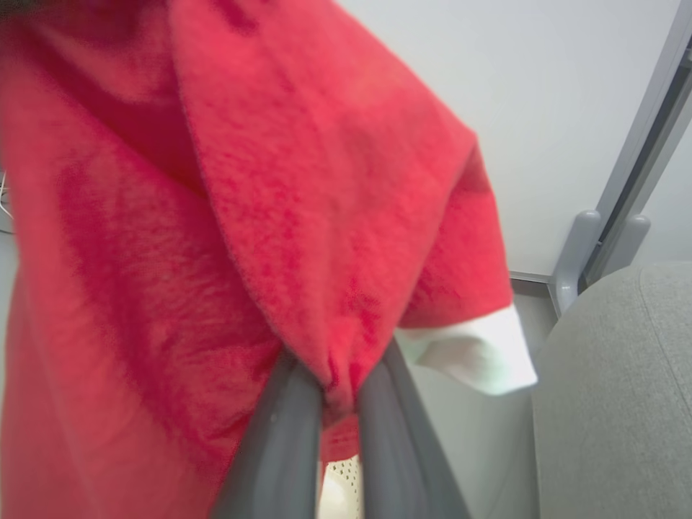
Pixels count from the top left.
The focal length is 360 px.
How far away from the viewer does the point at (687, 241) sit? 24.1 inches
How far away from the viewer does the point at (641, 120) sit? 20.4 inches
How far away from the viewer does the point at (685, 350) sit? 10.8 inches
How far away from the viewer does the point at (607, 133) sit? 21.3 inches
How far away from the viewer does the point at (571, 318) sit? 16.3 inches
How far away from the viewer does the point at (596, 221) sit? 24.7 inches
